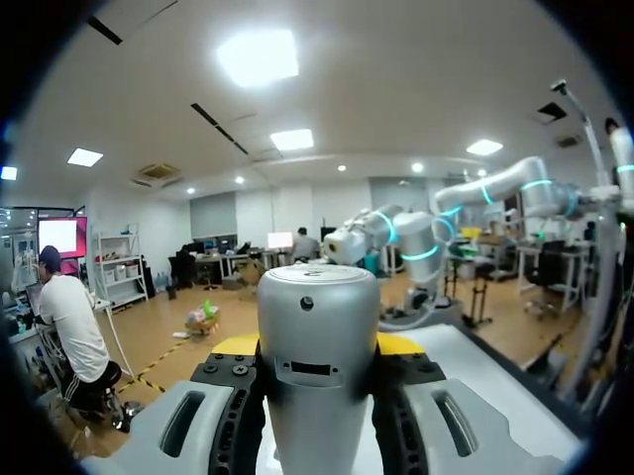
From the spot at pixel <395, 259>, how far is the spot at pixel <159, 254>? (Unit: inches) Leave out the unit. 230.0
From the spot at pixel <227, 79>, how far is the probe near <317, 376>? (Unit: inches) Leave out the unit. 87.9
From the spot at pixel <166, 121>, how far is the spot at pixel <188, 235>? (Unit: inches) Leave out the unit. 164.0
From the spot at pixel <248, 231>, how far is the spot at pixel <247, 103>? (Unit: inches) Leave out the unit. 141.2
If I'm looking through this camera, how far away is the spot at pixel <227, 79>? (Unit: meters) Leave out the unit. 1.352
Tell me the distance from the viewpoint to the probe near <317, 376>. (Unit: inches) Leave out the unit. 2.6
